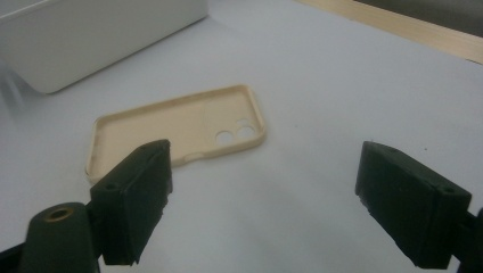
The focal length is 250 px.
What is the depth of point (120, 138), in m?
0.250
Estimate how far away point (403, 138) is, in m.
0.217
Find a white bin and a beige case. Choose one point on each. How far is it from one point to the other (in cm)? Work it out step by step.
White bin: at (66, 36), depth: about 27.8 cm
Beige case: at (210, 122), depth: about 25.2 cm
Difference in the image plane: about 19.3 cm
Depth difference = 27.8 - 25.2 = 2.6 cm
Straight-line distance = sqrt(difference in the image plane^2 + depth difference^2) = sqrt(19.3^2 + 2.6^2) = 19.5 cm
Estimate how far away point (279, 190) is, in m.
0.200
